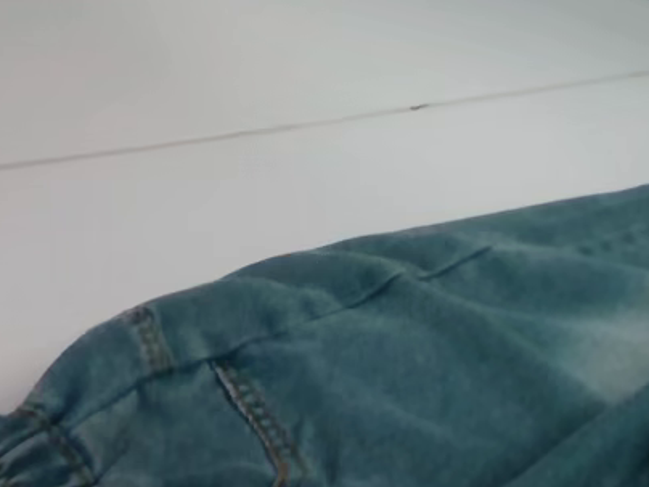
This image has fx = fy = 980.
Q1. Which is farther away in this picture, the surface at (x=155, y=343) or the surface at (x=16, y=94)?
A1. the surface at (x=16, y=94)

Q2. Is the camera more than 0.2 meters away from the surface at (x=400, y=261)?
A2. yes

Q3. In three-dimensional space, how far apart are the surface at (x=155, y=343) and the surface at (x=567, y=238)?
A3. 0.268 meters

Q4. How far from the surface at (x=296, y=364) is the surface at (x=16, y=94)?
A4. 0.272 meters

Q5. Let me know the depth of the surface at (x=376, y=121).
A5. 0.610 meters

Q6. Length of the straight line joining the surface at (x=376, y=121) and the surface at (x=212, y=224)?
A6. 0.184 meters

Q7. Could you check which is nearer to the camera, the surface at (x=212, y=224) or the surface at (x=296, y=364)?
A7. the surface at (x=296, y=364)

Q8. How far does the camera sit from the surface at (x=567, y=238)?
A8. 0.521 meters

